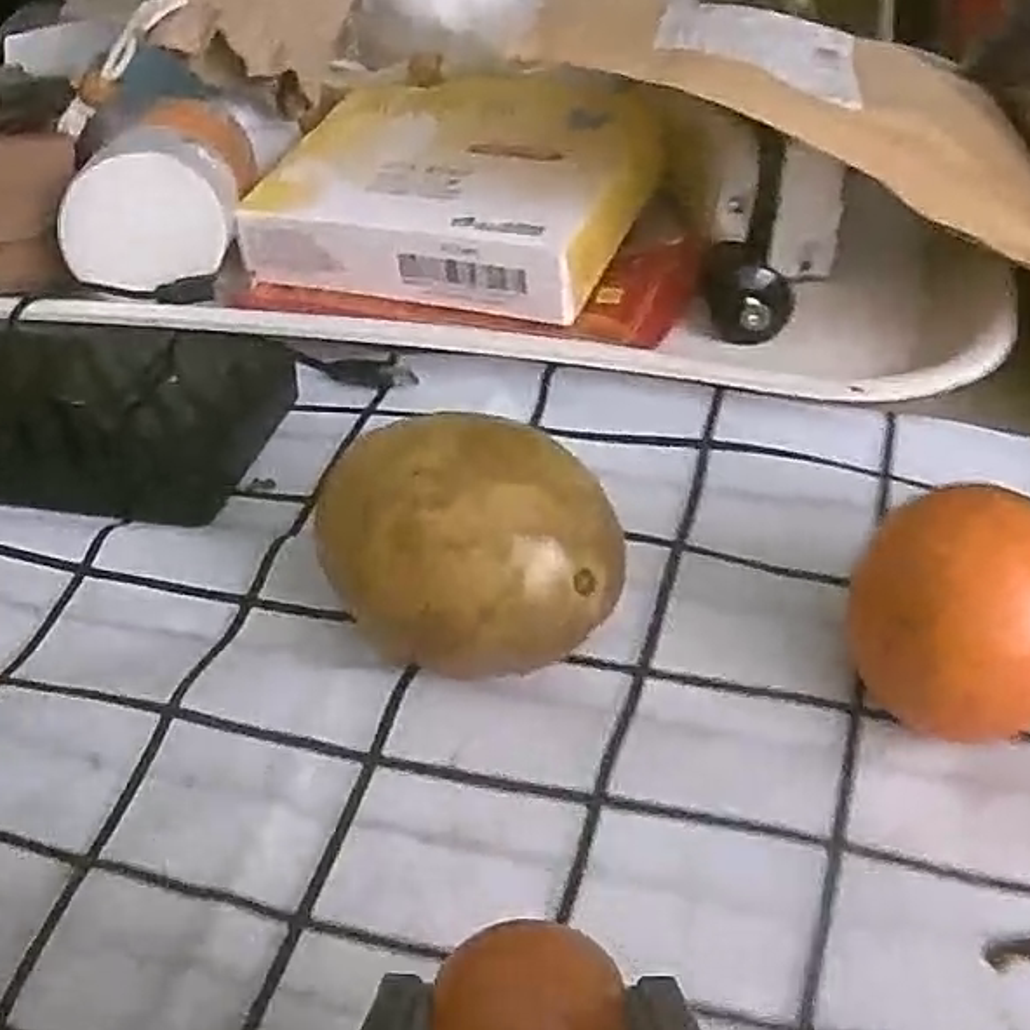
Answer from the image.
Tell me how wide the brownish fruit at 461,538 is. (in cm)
6.2
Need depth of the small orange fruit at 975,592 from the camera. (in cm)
23.3
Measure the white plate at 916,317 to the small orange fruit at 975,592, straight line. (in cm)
16.3
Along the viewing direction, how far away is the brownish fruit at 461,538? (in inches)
9.7
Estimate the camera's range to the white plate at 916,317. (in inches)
14.3
